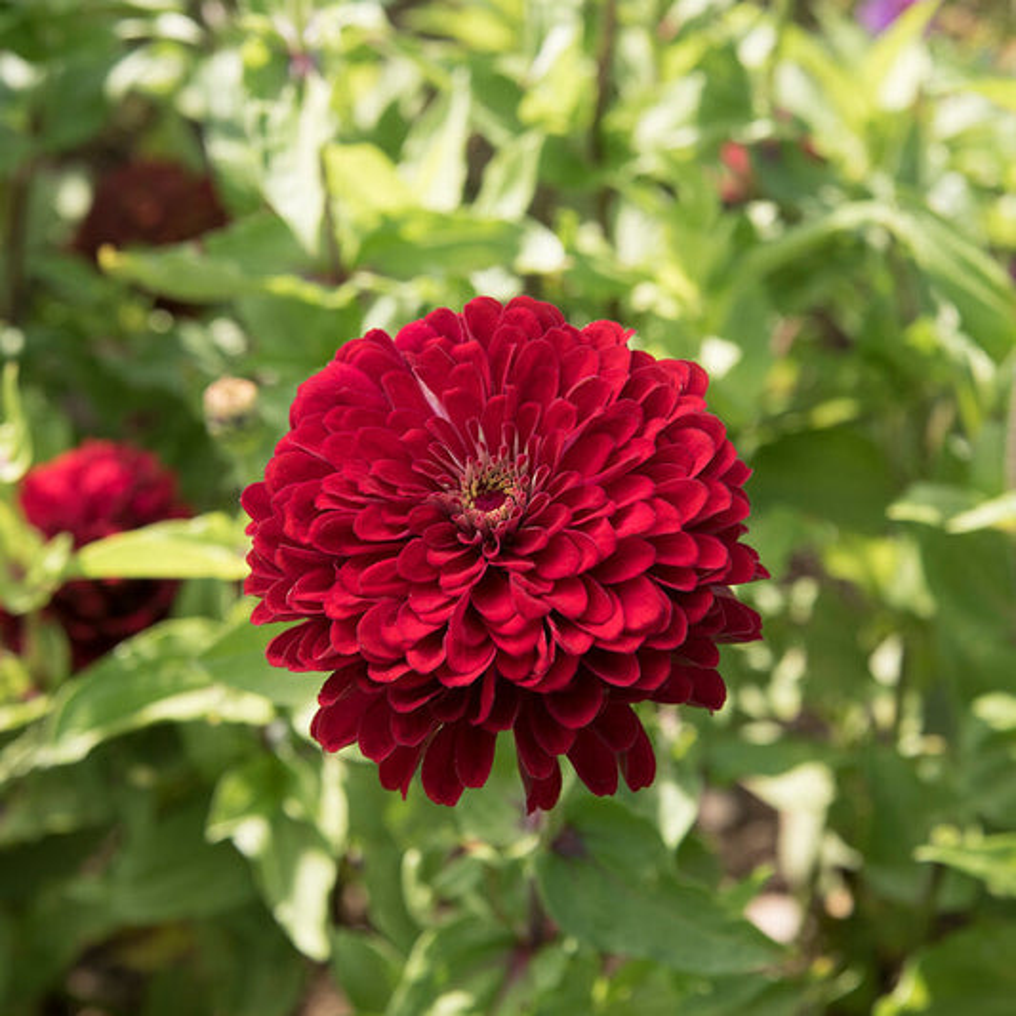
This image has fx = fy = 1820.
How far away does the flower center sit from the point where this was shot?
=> It's roughly 34.9 centimetres from the lens.
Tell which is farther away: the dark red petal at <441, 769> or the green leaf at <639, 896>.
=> That's the green leaf.
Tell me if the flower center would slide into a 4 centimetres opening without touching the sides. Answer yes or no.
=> yes
